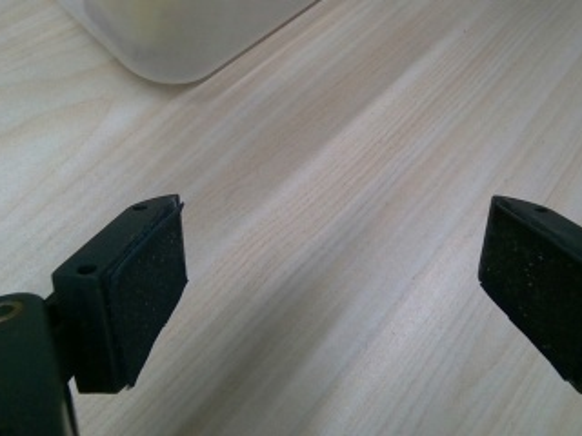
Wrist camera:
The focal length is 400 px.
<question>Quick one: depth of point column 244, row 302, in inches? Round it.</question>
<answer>5 inches, roughly.</answer>
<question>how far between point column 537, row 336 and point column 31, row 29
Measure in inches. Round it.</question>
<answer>Roughly 8 inches in a straight line.</answer>
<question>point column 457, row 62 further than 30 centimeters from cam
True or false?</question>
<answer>false</answer>
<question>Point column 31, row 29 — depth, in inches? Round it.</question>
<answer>Close to 6 inches.</answer>
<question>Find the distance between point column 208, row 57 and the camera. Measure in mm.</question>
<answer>The camera is 149 millimeters from point column 208, row 57.</answer>
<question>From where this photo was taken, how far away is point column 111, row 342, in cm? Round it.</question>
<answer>Maybe 7 centimeters.</answer>
